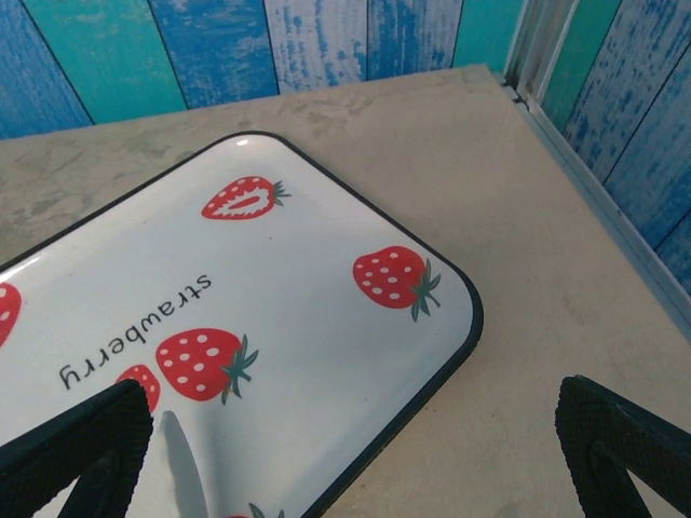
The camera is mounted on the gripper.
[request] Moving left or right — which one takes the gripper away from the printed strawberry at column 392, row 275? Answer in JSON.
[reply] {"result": "left"}
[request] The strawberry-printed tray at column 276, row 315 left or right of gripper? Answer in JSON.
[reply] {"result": "left"}
